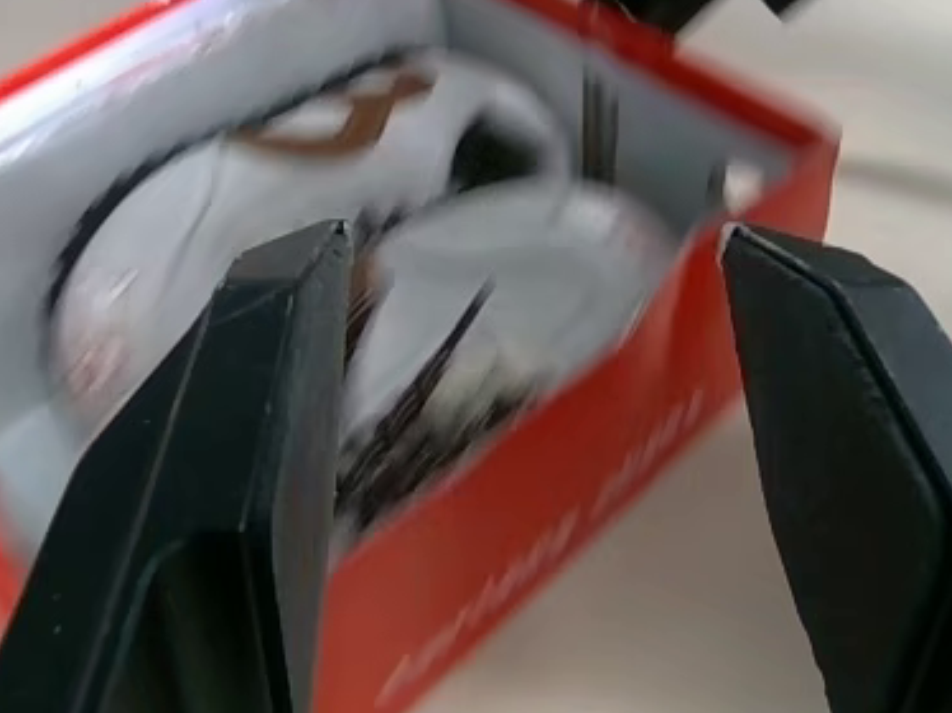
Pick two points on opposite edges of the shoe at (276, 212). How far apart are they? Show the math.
Physical size ≈ 14.6 cm
Endpoints: (51, 336), (516, 82)
Size in pixels = sqrt((516 - 51)^2 + (336 - 82)^2) = 530 px
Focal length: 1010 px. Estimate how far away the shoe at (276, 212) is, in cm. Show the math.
Depth = focal length * physical size / size in pixels = 1010 * 14.6 / 530 = 27.8 cm
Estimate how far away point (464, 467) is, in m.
0.182
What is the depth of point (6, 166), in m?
0.257
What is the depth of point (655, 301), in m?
0.212
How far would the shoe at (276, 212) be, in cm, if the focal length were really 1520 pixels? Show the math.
Depth = focal length * physical size / size in pixels = 1520 * 14.6 / 530 = 41.9 cm
